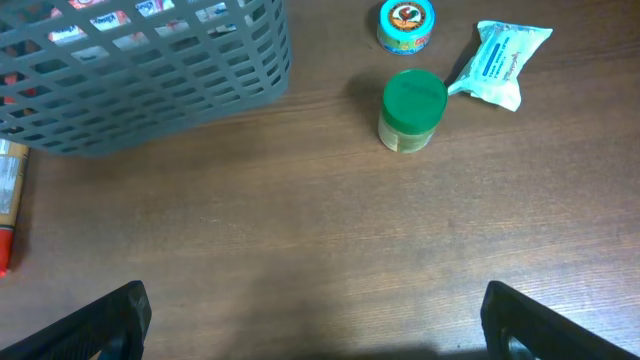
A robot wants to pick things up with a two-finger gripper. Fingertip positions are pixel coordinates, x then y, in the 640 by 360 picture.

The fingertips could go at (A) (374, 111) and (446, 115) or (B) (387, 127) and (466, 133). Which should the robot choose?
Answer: A

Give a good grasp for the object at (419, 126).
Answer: [[374, 101], [449, 121]]

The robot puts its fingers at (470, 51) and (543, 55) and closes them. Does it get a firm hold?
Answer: Yes

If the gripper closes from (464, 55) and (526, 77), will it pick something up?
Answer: Yes

